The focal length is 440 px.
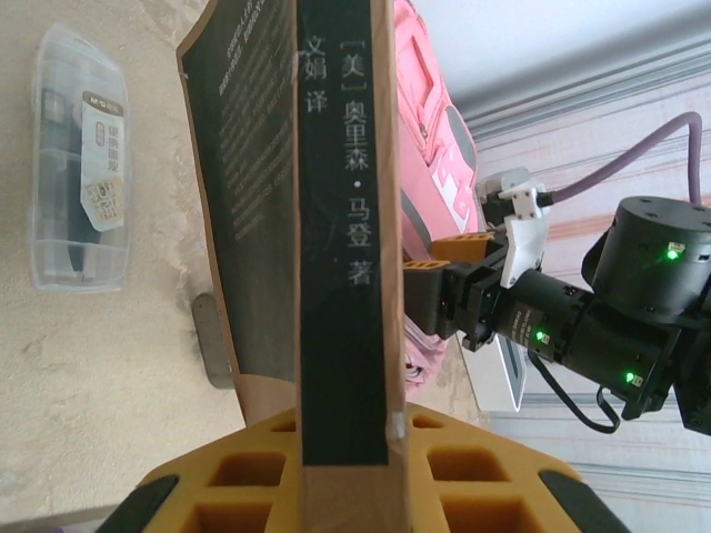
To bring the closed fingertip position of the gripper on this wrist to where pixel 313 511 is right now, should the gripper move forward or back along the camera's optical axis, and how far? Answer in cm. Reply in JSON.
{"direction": "back", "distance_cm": 4.2}

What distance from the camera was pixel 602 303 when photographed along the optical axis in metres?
0.260

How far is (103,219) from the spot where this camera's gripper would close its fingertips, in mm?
185

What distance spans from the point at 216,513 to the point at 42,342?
190mm

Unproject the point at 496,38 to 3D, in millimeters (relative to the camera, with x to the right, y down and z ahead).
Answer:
(233, -368, 697)

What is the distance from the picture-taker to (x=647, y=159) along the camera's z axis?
2.322 feet

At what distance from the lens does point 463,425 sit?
78mm

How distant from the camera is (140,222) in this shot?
25.4 cm

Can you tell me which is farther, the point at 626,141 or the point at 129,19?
the point at 626,141

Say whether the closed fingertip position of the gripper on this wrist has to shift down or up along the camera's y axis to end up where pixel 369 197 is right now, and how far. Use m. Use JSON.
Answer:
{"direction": "up", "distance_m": 0.044}

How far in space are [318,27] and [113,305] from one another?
219 mm

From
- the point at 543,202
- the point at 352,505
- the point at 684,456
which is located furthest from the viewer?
the point at 684,456

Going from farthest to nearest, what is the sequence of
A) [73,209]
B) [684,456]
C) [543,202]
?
[684,456] → [543,202] → [73,209]

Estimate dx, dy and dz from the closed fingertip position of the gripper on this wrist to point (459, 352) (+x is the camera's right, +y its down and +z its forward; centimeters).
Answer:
(16.3, 9.7, 57.3)

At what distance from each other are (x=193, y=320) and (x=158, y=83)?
15.3cm

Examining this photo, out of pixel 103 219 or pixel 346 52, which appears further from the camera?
pixel 103 219

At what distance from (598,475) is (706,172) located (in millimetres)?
510

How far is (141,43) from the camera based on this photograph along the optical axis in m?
0.270

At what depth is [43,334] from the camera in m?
0.203

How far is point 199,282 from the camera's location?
283 millimetres

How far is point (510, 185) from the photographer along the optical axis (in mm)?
293

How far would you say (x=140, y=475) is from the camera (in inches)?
9.13

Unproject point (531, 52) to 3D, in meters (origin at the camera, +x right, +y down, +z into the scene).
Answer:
(0.307, -0.364, 0.736)

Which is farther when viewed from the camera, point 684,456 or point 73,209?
point 684,456

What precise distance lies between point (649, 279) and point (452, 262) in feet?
0.404

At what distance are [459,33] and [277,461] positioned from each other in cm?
75.2

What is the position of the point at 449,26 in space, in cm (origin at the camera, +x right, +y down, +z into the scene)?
(15.0, -36.9, 66.3)
